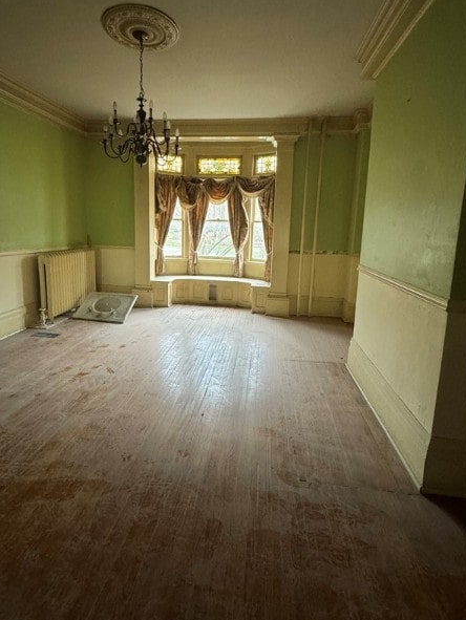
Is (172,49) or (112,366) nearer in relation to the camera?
(172,49)

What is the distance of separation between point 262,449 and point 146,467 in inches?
29.0

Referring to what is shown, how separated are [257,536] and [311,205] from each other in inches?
180

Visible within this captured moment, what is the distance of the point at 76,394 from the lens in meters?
2.82

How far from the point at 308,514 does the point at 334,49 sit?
11.5ft

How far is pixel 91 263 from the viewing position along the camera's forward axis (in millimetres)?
5513

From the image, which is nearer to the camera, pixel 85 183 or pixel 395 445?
pixel 395 445

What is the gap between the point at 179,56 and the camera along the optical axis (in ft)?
9.35

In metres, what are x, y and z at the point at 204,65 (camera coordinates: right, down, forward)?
(-0.28, -2.42, 3.05)

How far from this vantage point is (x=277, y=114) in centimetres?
460

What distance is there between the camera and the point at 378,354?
9.29 ft

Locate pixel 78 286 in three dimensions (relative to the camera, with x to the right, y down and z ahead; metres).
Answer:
(-2.46, -0.39, 5.20)

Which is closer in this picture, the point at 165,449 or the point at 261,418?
the point at 165,449

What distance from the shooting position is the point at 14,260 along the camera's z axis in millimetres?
4082

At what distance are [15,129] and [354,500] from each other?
498 centimetres

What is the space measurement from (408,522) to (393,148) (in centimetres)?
240

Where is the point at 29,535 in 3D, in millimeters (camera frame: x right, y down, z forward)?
(-925, 1009, 1601)

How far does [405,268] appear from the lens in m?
2.32

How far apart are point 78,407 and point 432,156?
2.98 meters

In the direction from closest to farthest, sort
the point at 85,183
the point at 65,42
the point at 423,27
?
the point at 423,27, the point at 65,42, the point at 85,183

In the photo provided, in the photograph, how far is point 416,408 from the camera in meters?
2.18

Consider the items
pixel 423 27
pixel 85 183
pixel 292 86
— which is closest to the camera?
pixel 423 27

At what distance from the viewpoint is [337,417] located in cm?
271
